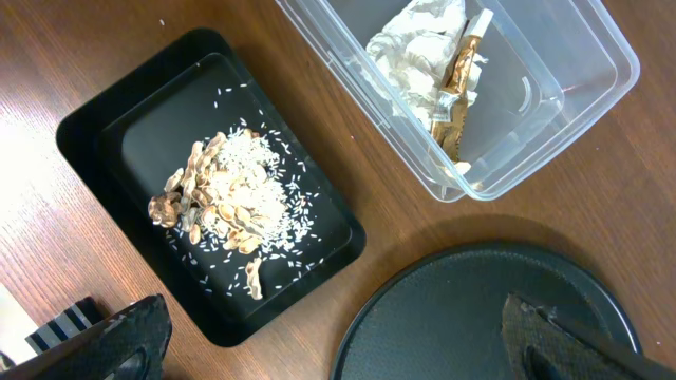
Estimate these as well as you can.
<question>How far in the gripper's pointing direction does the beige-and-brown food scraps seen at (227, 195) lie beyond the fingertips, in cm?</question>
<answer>25.0</answer>
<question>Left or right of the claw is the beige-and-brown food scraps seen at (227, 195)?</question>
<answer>left</answer>
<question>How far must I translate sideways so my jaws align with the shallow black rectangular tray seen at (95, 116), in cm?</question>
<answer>left 24.1</answer>
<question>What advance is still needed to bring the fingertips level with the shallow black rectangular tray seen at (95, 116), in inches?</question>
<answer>10.4</answer>
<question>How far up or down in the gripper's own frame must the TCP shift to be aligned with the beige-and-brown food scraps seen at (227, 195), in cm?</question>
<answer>down 9.2</answer>
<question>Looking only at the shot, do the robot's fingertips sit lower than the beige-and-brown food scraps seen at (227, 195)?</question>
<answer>yes</answer>
